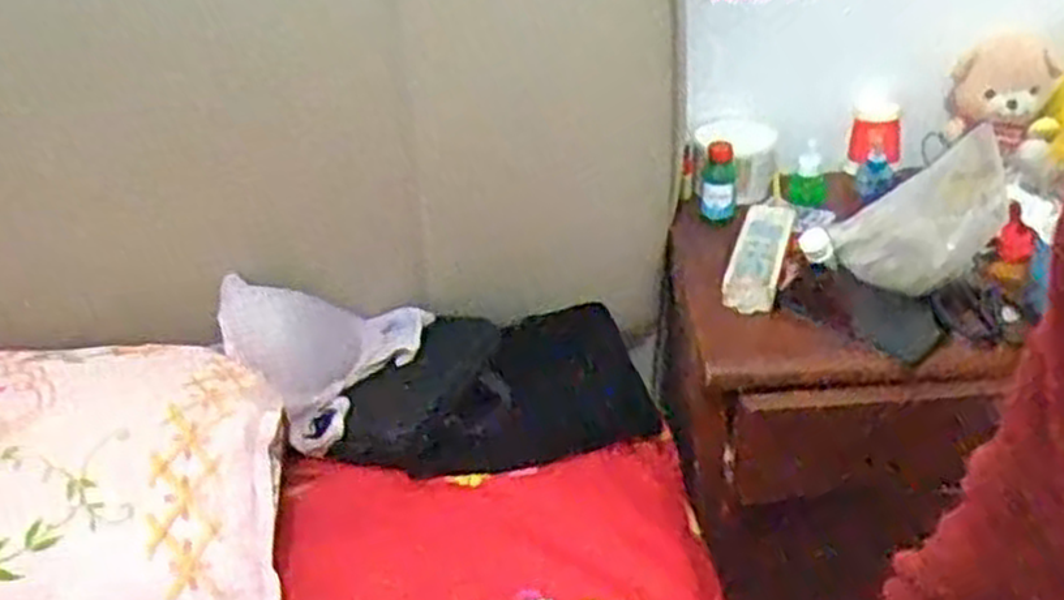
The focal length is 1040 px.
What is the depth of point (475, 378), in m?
1.11
